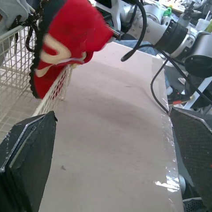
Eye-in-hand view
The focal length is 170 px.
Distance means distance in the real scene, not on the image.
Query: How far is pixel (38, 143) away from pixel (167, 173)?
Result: 0.260m.
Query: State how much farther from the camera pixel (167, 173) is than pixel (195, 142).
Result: 0.202m.
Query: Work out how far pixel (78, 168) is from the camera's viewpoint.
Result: 0.244m.
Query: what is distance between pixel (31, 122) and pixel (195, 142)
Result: 0.072m.
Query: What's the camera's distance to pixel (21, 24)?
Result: 0.220m.
